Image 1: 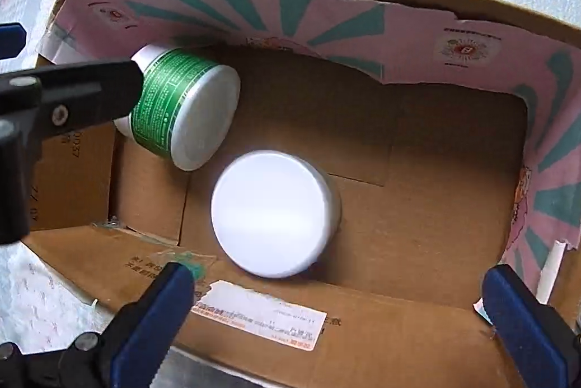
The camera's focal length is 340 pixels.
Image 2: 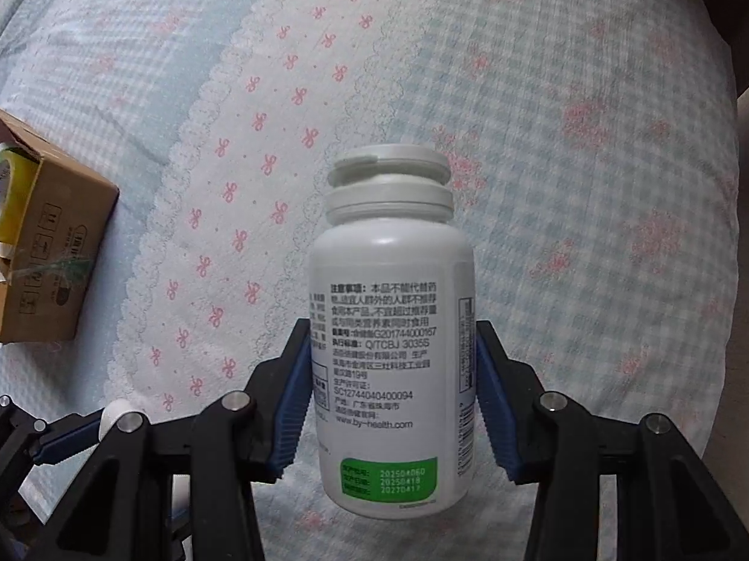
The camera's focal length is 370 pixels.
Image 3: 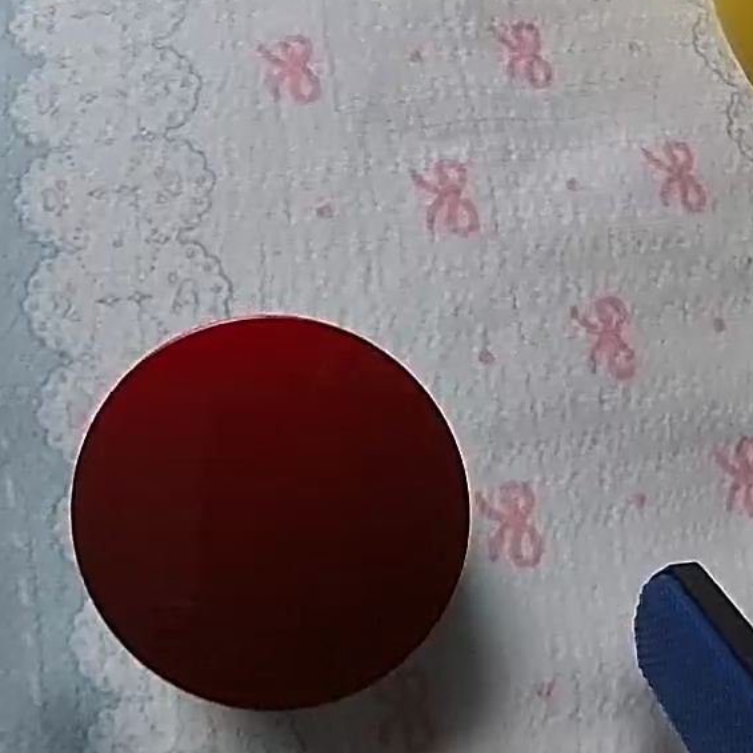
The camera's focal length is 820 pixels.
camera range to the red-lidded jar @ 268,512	4 inches
